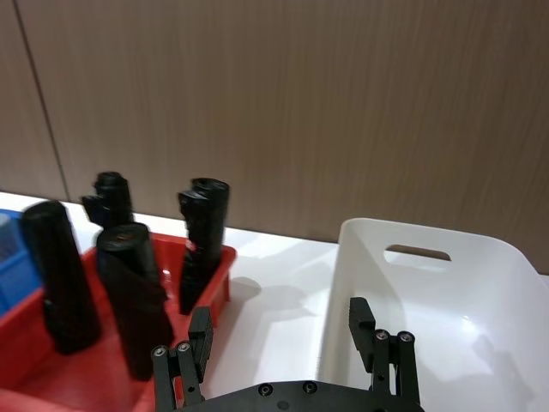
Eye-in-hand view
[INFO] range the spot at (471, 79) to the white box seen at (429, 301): 29 cm.
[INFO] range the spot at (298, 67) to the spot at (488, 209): 35 cm.
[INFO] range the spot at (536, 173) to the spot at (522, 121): 8 cm.
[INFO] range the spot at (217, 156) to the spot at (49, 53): 32 cm.
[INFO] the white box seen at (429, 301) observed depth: 43 cm.
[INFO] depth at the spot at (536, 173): 46 cm.
